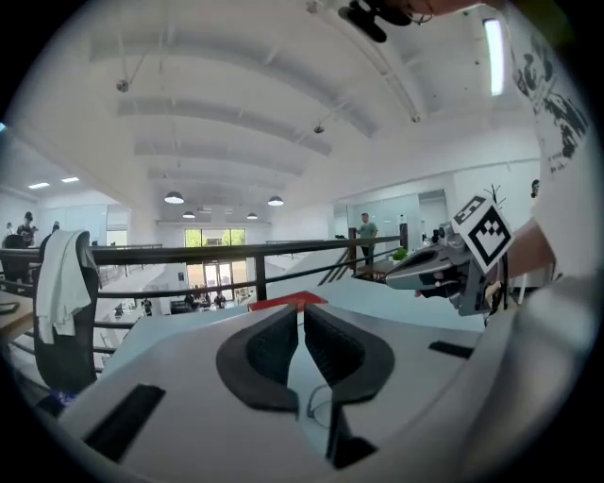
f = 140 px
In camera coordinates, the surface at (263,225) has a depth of 6.437m.
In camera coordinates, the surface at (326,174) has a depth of 4.590m.
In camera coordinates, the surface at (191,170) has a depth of 3.920m.
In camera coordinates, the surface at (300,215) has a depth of 5.868m.
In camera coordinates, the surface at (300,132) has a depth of 3.390m.
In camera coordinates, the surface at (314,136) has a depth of 3.537m.
